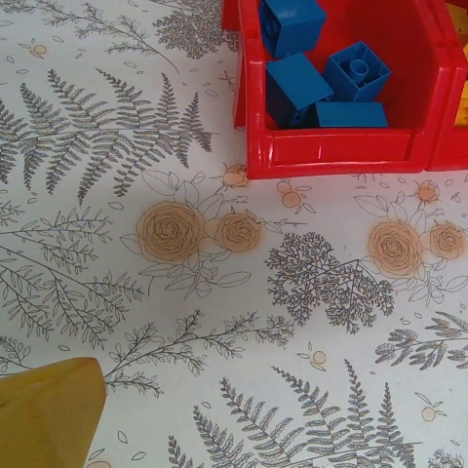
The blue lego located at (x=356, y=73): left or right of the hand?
My answer: right.
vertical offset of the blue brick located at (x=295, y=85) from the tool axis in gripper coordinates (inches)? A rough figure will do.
It's 2 inches up.
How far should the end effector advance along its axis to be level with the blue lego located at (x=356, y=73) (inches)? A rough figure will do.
Looks like 8 inches.
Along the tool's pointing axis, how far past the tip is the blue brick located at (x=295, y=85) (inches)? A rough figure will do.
Roughly 8 inches ahead of the tips.
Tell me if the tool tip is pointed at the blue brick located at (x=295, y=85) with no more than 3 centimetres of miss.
no
